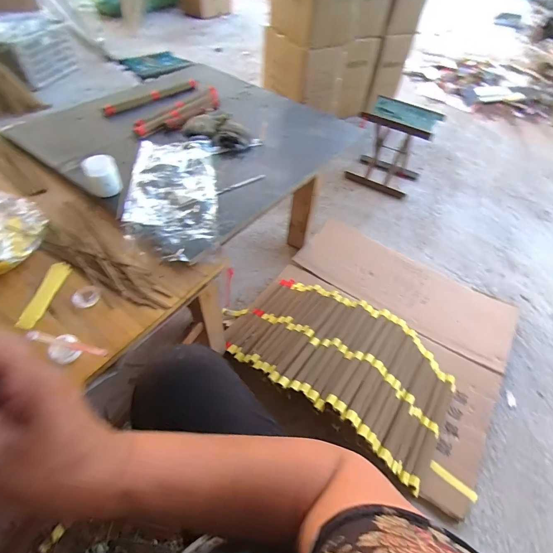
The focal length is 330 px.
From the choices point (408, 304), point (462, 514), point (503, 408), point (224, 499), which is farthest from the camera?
point (408, 304)

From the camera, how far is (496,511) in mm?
760

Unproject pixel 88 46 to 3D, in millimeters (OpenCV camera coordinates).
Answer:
(-1153, -1406, 2026)

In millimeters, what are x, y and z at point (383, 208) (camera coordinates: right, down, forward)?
(465, -295, 1440)

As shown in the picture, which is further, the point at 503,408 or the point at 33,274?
the point at 503,408

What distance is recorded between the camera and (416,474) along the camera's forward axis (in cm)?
76.7

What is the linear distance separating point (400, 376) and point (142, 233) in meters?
0.660

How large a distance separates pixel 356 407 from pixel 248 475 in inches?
20.67

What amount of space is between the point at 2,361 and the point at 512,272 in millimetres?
1477

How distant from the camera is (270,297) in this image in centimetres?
105.1

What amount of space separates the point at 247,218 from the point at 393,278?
0.697 meters

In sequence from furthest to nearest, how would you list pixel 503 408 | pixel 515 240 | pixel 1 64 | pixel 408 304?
pixel 1 64 > pixel 515 240 > pixel 408 304 > pixel 503 408

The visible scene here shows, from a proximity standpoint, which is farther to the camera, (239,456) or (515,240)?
(515,240)

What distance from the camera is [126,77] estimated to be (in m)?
1.600

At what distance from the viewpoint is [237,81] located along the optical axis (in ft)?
3.591

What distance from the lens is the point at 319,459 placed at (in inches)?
10.22

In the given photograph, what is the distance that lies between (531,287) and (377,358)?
816 mm

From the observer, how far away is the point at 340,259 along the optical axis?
120.8cm

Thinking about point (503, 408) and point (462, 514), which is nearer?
point (462, 514)

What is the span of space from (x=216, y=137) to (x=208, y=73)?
1.388 ft

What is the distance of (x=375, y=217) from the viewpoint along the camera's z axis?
4.581ft

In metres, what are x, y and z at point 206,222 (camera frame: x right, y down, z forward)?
(-0.138, -0.107, 0.651)

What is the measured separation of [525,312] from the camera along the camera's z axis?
1130 mm
